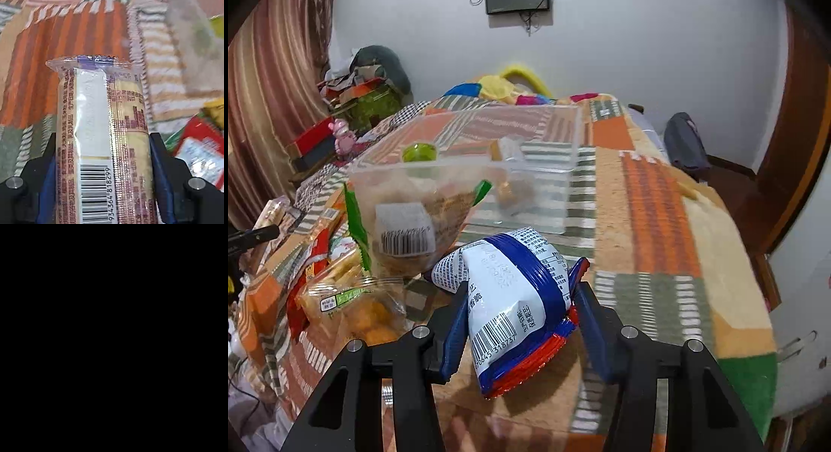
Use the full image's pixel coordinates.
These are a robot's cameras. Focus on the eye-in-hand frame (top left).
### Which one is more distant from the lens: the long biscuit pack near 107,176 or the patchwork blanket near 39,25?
patchwork blanket

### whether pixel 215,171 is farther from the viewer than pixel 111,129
yes

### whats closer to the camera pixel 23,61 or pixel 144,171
pixel 144,171

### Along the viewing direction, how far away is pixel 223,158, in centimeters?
16.7

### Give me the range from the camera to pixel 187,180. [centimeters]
8.2

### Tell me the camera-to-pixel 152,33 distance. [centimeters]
31.6

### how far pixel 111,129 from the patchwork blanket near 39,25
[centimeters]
29.1

